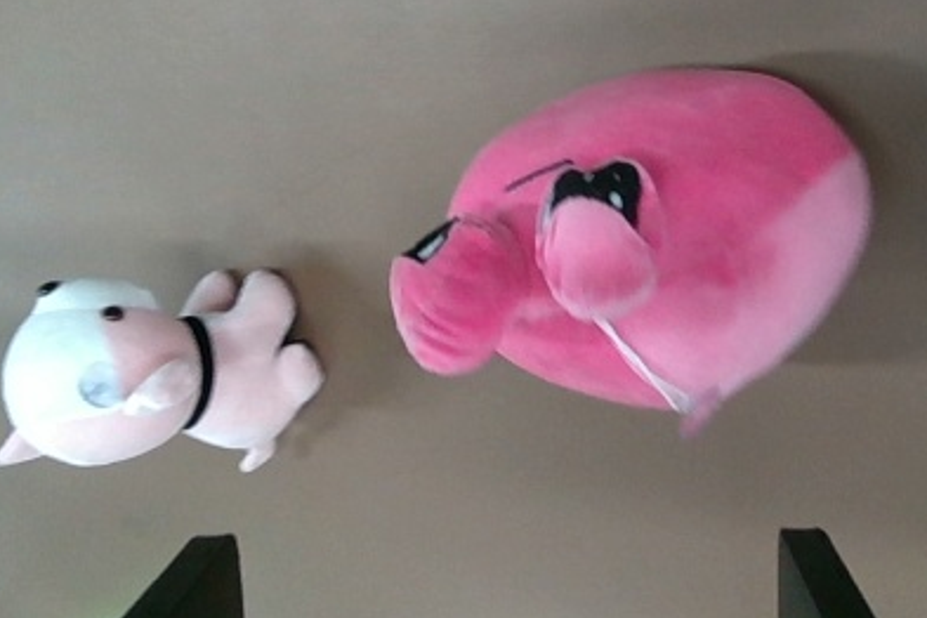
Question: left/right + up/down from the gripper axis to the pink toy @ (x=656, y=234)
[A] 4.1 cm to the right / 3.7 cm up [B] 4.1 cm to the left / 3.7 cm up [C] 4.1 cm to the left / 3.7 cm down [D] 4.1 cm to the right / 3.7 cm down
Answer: [A] 4.1 cm to the right / 3.7 cm up

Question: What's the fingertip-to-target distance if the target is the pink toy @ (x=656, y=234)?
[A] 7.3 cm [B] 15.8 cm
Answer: [B] 15.8 cm

